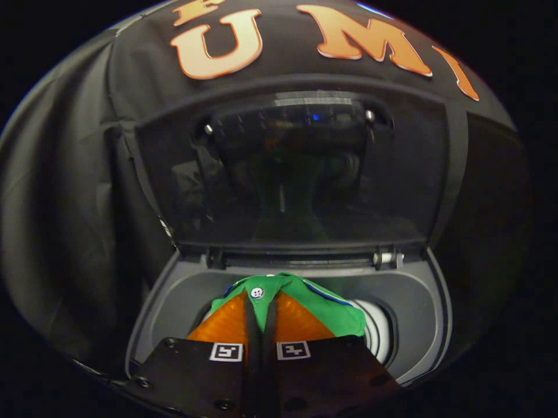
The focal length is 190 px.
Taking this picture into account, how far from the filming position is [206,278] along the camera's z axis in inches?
12.27

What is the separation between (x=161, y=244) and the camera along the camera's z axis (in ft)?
2.237

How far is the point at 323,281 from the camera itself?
0.883 ft

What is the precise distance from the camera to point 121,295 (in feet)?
1.424

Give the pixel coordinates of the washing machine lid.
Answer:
[290, 174]

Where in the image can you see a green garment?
(329, 310)

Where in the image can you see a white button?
[257, 292]

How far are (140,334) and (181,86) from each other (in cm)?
79.8

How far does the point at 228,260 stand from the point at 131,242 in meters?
0.527

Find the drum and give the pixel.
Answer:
(376, 328)

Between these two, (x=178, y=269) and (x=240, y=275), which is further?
(x=178, y=269)

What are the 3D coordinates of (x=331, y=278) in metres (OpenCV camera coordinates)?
(0.082, 0.121, 0.265)

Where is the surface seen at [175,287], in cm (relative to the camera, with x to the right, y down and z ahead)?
(-19.9, 17.4, 30.1)

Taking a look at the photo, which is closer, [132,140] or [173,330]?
[173,330]

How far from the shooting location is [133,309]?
46.2 cm

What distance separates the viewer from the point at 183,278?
12.20 inches

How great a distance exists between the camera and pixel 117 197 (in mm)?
487

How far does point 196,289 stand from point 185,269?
0.182 ft

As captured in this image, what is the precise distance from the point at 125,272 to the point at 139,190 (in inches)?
14.22

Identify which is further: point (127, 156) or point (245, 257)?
point (127, 156)

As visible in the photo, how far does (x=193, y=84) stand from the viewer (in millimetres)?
437
